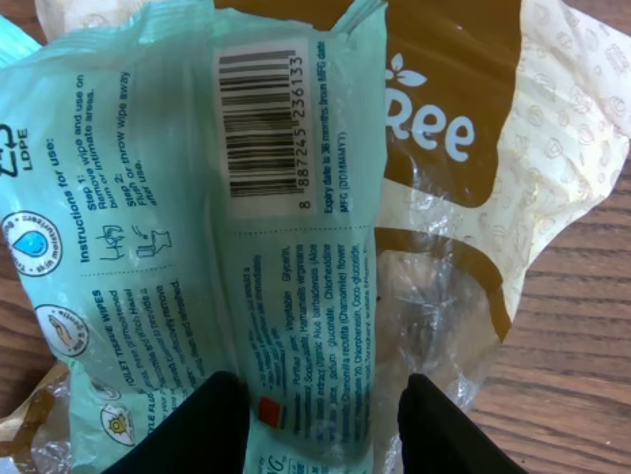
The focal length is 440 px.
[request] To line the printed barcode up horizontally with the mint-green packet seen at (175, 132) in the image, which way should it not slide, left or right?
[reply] right
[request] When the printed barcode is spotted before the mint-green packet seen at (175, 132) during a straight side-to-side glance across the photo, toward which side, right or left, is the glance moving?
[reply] left
